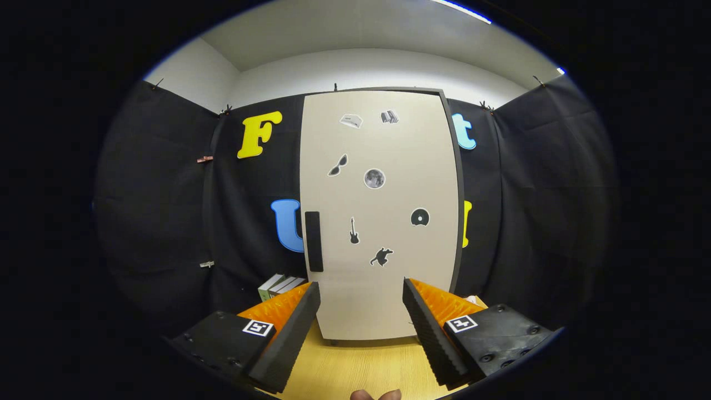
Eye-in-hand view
Q1. Depth reading at pixel (359, 77)?
(1) 53.4 cm (2) 275.1 cm (3) 92.2 cm (4) 159.3 cm
A1. (3)

Q2. Estimate, in the real 3D scene, the distance from pixel (221, 275) to pixel (359, 77).
(1) 171.7 cm (2) 93.2 cm
A2. (1)

Q3. What's the depth of pixel (451, 139) in this frame?
(1) 25.3 cm (2) 56.9 cm (3) 37.9 cm (4) 16.9 cm
A3. (3)

Q4. In this image, is pixel (221, 275) over 200 cm away from the camera?
(1) Yes (2) No
A4. (2)

Q5. what is distance of pixel (255, 230) to the camera
(1) 39.5 cm (2) 128.8 cm (3) 58.5 cm (4) 86.8 cm
A5. (4)

